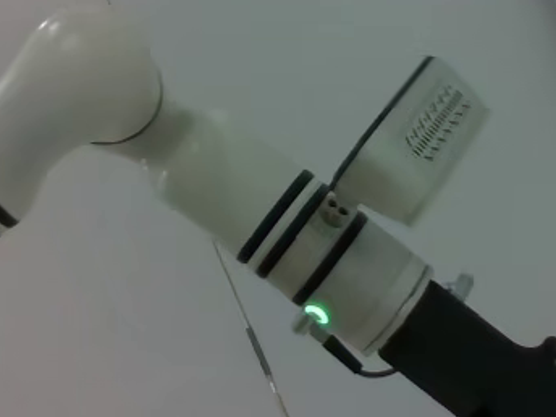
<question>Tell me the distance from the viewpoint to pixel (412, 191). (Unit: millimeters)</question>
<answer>Roughly 445mm.</answer>
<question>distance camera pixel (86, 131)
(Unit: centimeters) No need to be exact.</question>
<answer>Approximately 43cm.</answer>
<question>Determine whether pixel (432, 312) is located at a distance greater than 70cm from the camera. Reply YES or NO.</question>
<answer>NO</answer>
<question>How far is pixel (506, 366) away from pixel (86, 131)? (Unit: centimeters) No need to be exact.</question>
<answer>Looks like 22cm.</answer>
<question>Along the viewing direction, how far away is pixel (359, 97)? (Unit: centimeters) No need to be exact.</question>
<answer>Roughly 89cm from the viewpoint.</answer>
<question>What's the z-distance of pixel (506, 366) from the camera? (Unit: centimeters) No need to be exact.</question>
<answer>Depth: 45cm.</answer>
